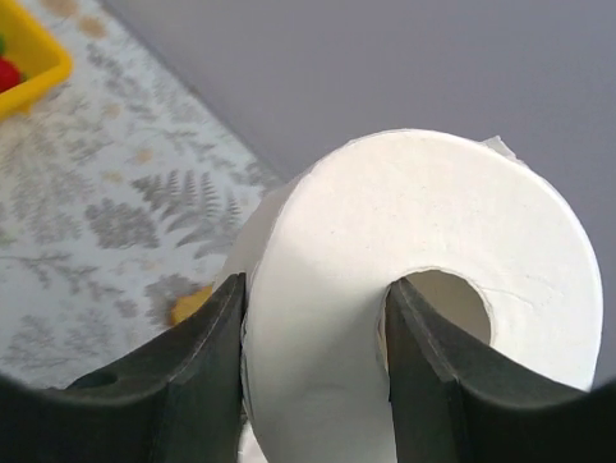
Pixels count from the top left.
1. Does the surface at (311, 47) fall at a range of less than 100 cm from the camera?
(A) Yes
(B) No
(A)
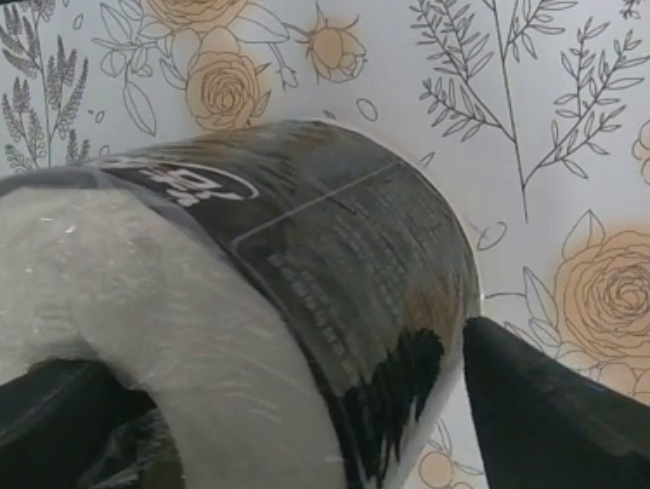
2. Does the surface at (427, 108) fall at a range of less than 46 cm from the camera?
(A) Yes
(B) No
(A)
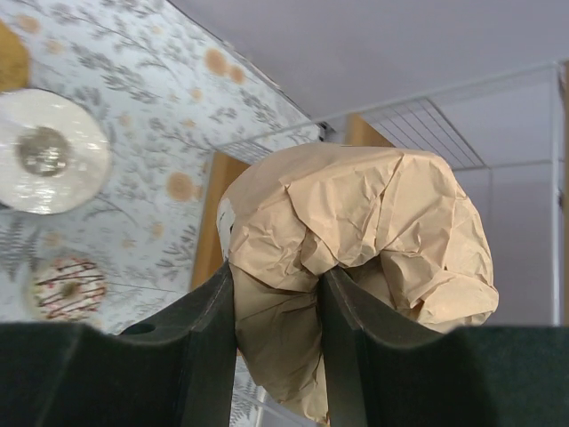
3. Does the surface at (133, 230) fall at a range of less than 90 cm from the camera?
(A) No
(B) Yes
(B)
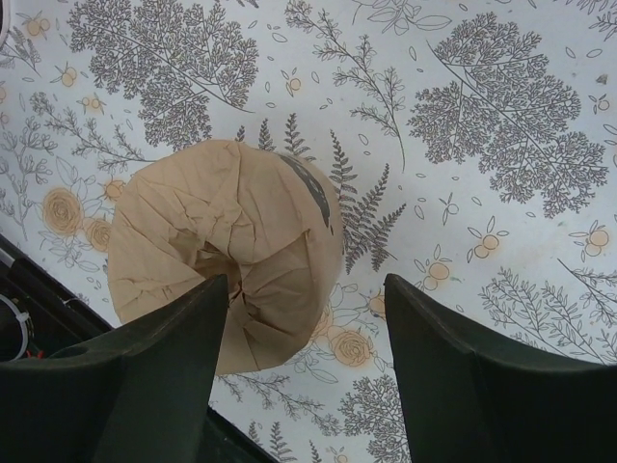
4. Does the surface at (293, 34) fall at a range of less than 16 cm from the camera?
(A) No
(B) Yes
(A)
